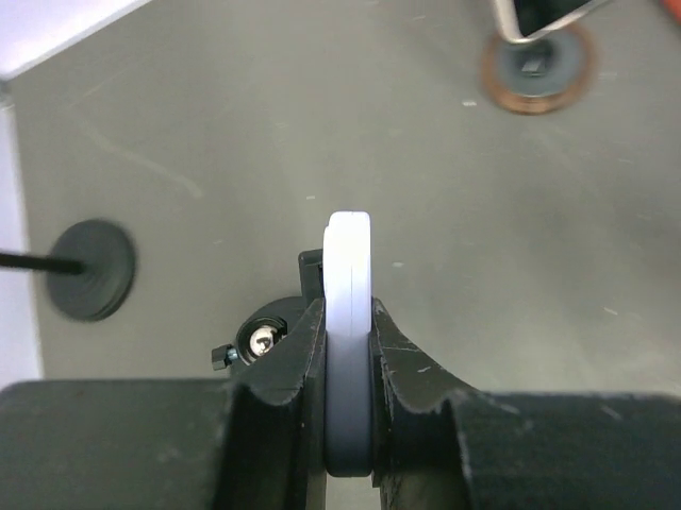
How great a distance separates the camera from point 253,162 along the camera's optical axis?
0.424 m

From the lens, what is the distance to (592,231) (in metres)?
0.328

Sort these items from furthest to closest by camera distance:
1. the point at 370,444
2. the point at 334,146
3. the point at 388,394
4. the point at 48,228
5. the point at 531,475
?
1. the point at 48,228
2. the point at 334,146
3. the point at 370,444
4. the point at 388,394
5. the point at 531,475

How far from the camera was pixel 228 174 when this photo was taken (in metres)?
0.430

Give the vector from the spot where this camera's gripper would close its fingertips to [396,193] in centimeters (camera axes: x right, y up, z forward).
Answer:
(4.5, 7.5, 22.8)

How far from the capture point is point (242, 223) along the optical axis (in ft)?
1.360

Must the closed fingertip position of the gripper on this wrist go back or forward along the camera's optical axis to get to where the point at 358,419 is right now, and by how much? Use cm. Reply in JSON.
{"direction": "back", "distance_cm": 5.0}

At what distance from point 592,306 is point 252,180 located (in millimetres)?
324

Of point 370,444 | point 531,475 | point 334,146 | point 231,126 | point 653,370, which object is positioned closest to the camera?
point 531,475

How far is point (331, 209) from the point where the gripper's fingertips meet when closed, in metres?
0.250

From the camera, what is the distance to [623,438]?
0.102 ft

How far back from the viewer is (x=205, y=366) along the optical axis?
39.7 centimetres

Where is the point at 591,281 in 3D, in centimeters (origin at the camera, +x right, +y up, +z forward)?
(19.1, -2.0, 32.1)

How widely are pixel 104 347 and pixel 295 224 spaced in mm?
243

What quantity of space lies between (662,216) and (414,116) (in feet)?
0.712

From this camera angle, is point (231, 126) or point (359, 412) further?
point (231, 126)

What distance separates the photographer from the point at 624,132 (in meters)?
0.334

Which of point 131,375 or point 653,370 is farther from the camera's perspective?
point 131,375

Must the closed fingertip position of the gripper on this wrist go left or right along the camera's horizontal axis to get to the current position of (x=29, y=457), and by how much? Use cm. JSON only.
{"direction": "left", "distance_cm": 2.5}

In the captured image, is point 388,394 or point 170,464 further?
point 388,394

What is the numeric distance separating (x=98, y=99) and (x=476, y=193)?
459 millimetres

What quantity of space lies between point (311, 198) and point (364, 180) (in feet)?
0.177

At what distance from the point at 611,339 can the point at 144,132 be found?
503 mm

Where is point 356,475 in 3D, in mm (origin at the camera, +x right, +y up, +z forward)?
(3, -53, 99)

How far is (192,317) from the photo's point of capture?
1.347ft

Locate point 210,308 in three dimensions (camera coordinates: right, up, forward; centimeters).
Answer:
(-13.3, -5.2, 40.7)

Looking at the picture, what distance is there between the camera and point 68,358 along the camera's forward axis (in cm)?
44.3
